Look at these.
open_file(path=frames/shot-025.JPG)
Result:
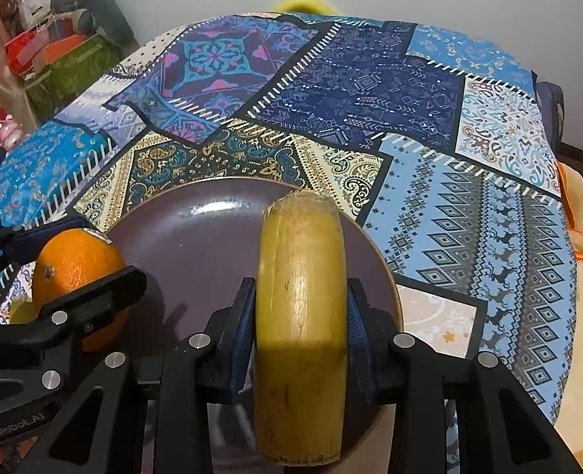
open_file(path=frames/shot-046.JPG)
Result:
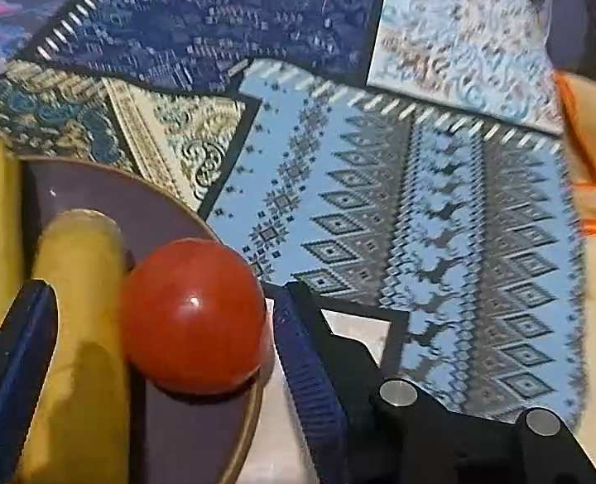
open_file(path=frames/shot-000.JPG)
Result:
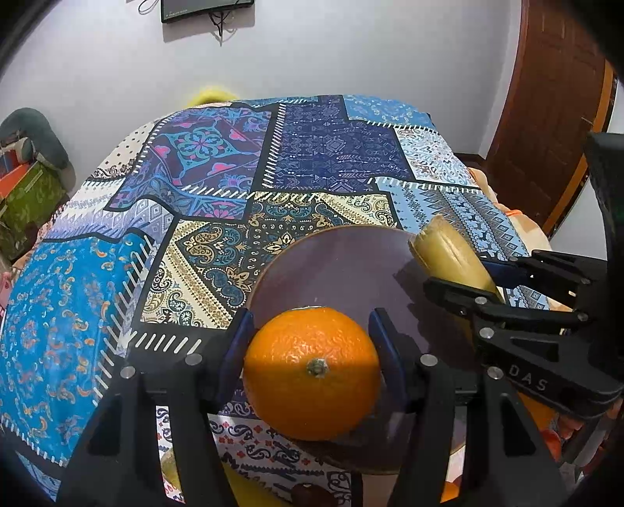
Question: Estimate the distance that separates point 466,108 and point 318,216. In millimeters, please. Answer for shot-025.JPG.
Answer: ~251 mm

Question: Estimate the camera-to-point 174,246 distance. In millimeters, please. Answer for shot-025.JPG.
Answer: ~176 mm

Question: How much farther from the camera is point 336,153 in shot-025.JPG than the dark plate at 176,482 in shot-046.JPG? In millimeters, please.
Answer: 86 mm

